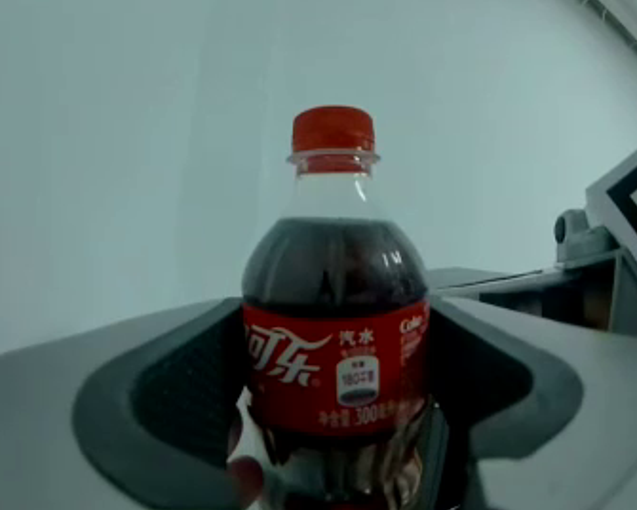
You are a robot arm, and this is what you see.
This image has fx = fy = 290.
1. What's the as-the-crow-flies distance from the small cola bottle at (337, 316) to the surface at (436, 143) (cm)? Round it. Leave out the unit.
76
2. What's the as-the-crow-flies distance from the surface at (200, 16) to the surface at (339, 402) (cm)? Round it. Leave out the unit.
67
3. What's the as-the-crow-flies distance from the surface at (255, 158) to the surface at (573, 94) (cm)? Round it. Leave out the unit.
149
